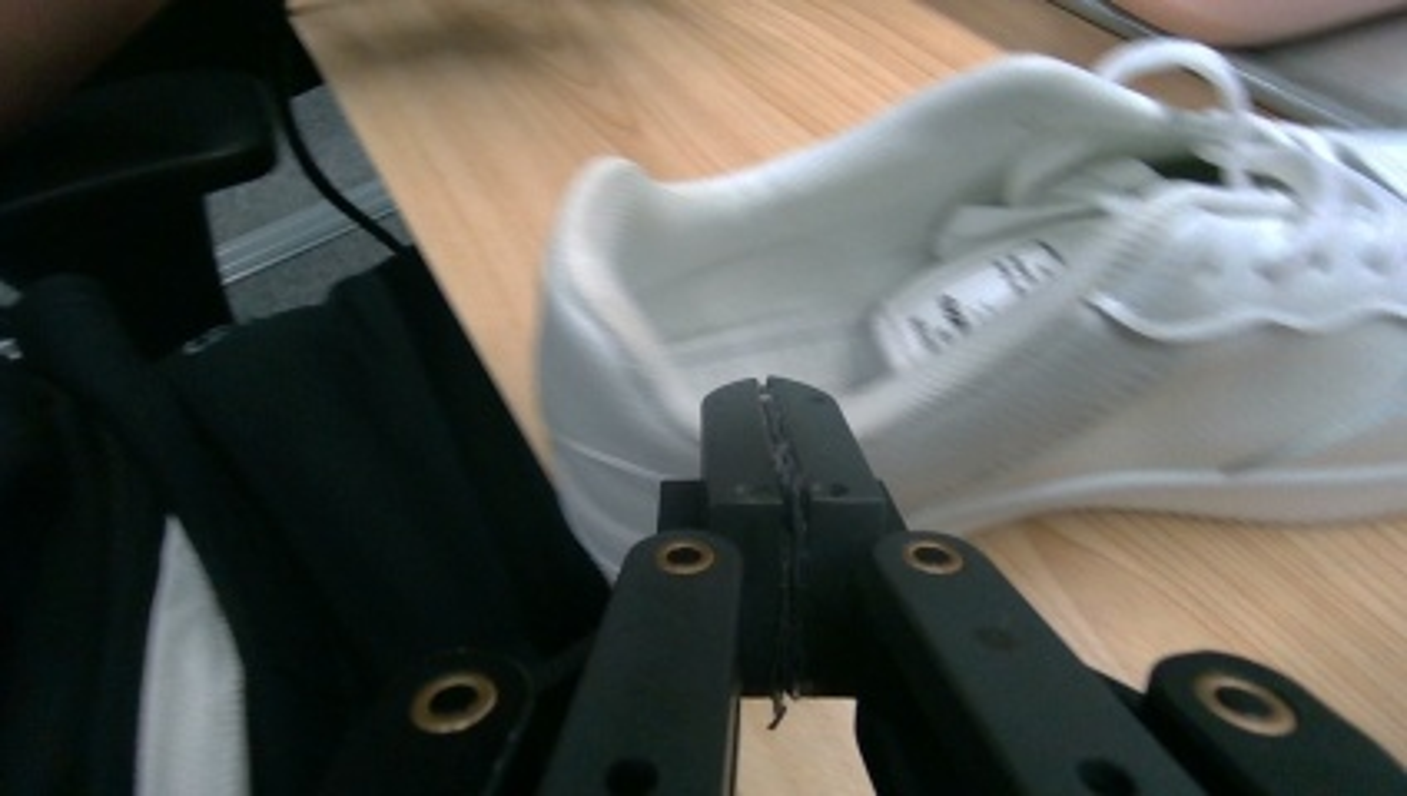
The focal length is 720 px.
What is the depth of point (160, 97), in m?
0.36
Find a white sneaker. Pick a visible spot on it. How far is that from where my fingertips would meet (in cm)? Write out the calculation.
Where the fingertips would meet: at (758, 439), depth ≈ 11.2 cm
White sneaker: at (1073, 273), depth ≈ 10.9 cm
Ahead = object depth − fingertip depth = 10.9 − 11.2 = -0.3 cm
Right of the fingertips ≈ 4.8 cm
Down from the fingertips ≈ -2.5 cm
Total distance = √(ahead² + right² + down²) = √((-0.3)² + 4.8² + (-2.5)²) = 5.4 cm
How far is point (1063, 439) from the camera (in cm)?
13.3
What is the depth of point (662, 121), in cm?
30.1
